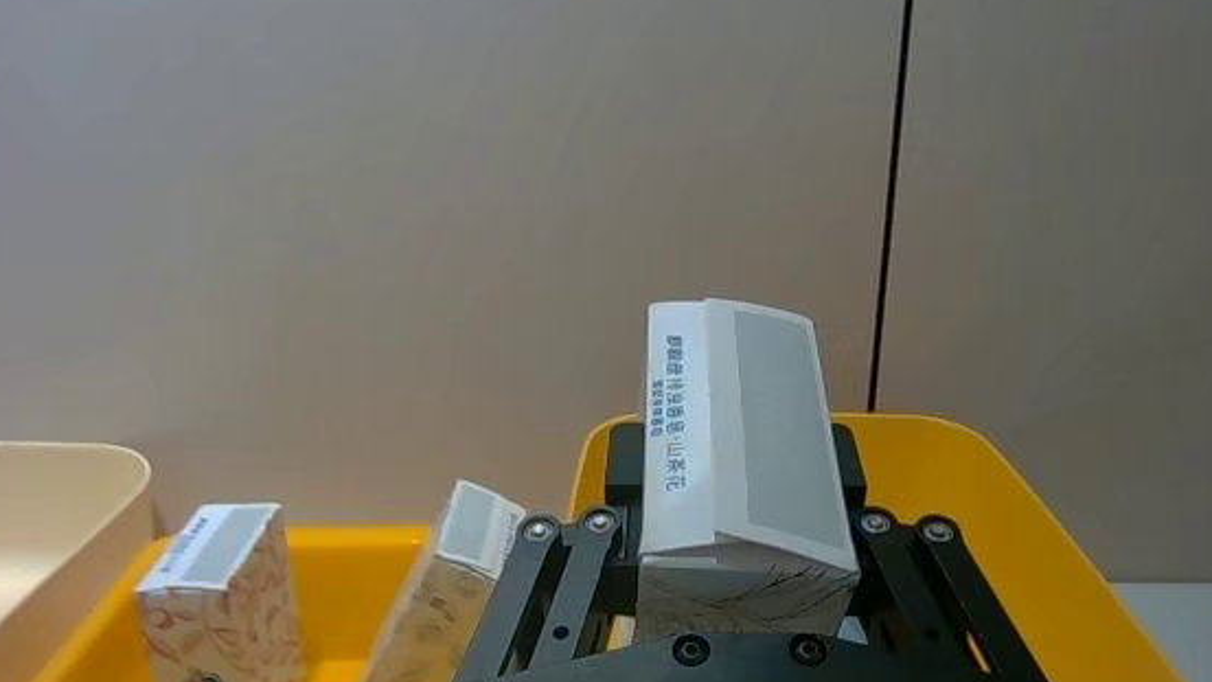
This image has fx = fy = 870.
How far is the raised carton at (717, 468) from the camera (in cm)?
14.9
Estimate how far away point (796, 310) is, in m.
0.459
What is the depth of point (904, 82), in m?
0.423
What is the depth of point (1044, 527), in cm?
36.9
